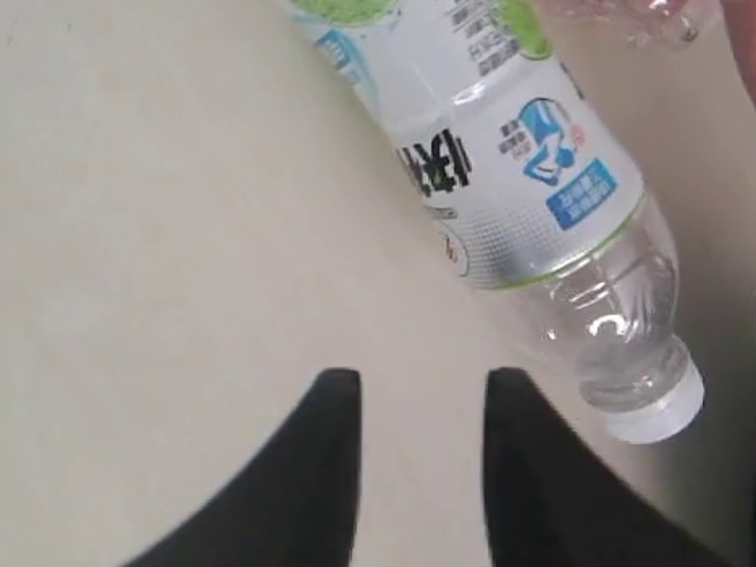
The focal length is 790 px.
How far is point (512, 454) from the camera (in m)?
0.095
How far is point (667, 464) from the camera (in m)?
0.354
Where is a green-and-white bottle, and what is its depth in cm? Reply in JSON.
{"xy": [456, 123], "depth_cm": 22.4}
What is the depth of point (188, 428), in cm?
27.5
